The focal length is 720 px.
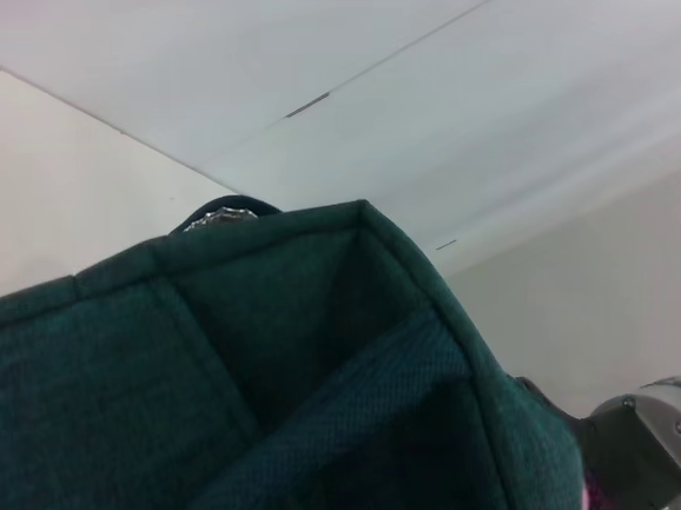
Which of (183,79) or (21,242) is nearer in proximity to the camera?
(21,242)

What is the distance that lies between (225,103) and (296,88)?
0.06m

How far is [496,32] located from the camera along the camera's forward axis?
0.63 metres

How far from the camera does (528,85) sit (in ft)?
2.51

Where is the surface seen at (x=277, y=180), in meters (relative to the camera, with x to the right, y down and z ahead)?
(-0.064, -0.076, 0.730)

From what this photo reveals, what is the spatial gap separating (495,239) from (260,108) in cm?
90.5

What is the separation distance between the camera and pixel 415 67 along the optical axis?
62.6 cm

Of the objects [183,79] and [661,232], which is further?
[661,232]

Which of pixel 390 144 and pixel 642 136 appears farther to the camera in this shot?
pixel 642 136

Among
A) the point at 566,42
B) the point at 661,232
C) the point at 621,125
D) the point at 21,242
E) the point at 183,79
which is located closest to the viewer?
the point at 21,242

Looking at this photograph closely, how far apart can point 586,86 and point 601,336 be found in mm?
814

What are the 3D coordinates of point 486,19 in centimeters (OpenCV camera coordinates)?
(12.0, -19.5, 60.2)

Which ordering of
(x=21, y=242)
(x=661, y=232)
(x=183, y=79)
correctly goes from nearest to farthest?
(x=21, y=242), (x=183, y=79), (x=661, y=232)

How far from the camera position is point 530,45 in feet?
2.23

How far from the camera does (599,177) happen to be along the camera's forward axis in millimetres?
1269

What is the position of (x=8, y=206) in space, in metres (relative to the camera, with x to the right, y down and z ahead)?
(-0.171, -0.025, 0.371)

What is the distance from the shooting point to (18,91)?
42.4cm

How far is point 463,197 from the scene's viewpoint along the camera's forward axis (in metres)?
1.06

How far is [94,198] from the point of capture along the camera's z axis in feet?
1.49

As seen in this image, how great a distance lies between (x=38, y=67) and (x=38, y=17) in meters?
0.04

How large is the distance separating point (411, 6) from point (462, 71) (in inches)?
5.76

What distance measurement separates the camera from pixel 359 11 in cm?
51.6

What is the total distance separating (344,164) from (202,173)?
0.571ft
